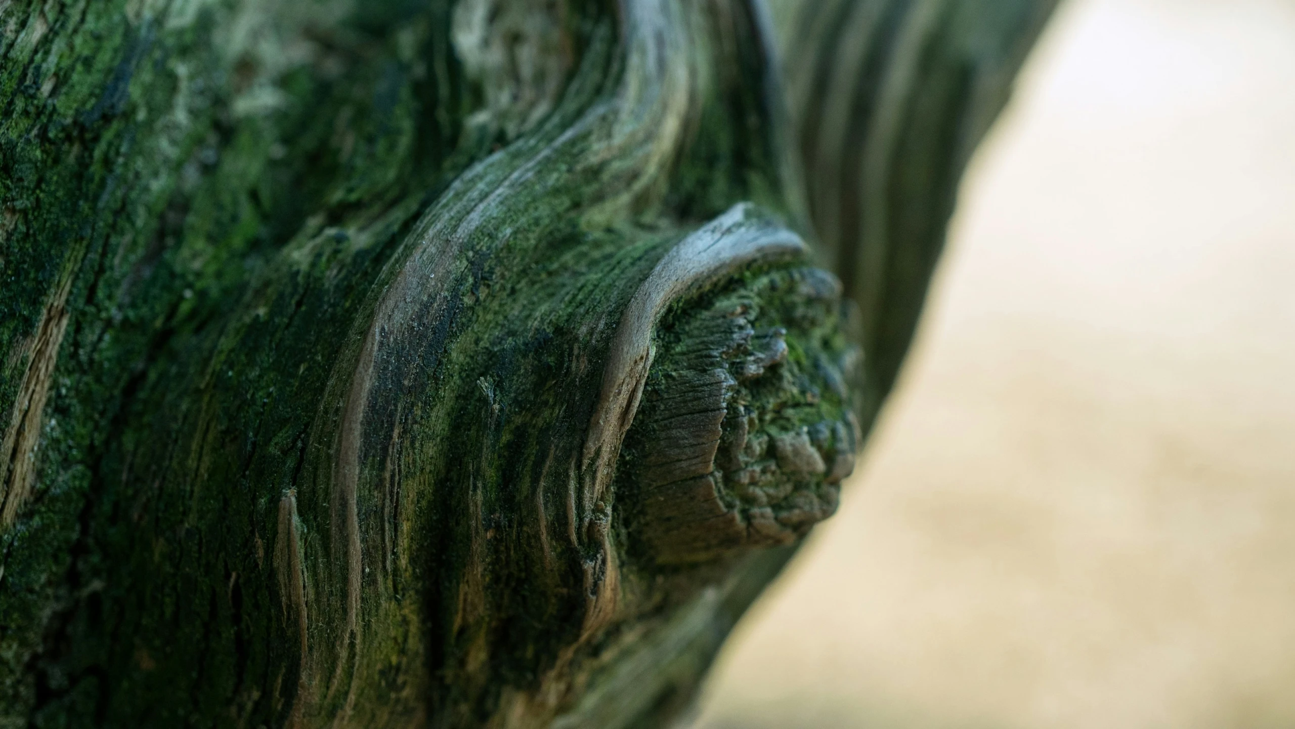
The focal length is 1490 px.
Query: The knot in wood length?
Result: 5.0 cm
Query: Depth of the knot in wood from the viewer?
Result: 22.5 cm
